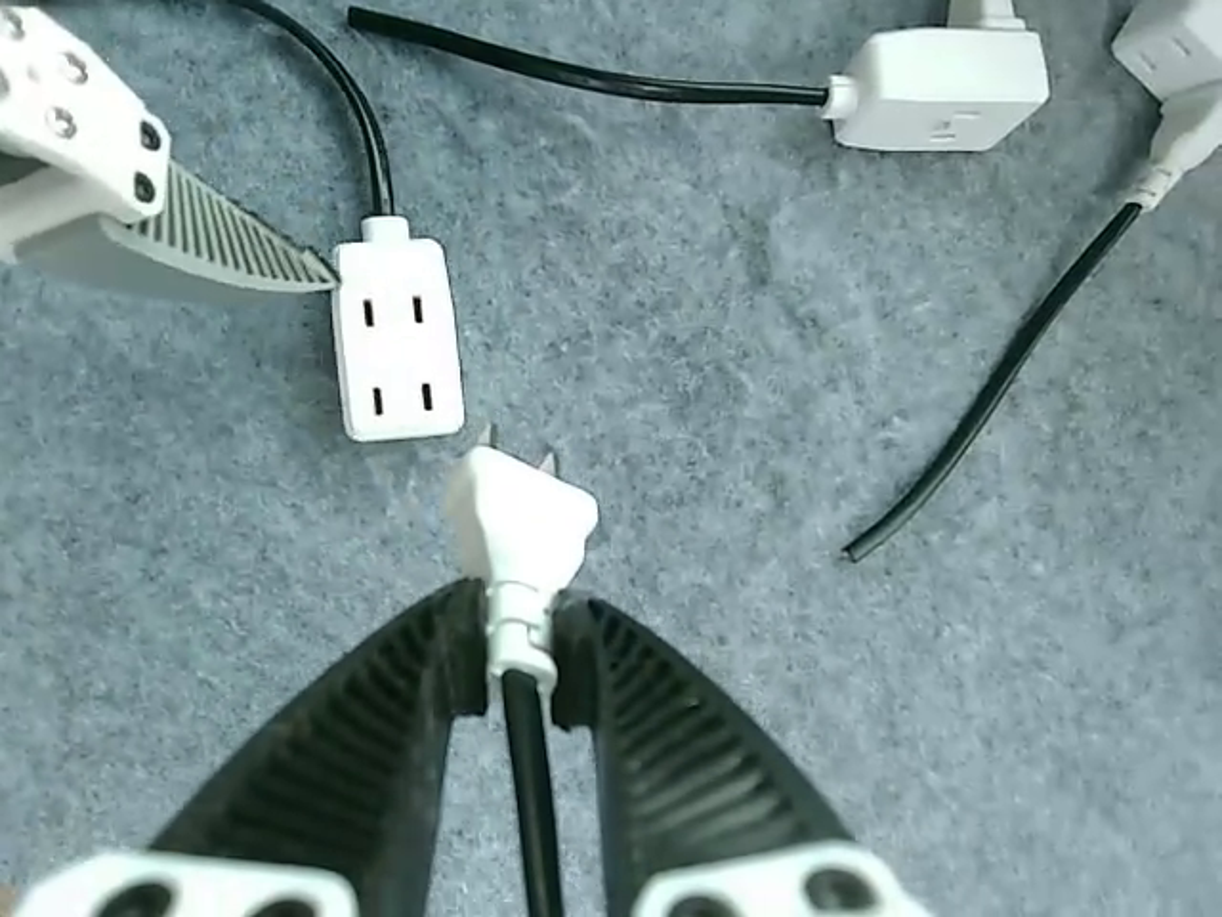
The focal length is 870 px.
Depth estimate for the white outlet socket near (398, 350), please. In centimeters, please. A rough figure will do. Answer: Around 22 cm.
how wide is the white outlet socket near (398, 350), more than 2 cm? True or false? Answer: true
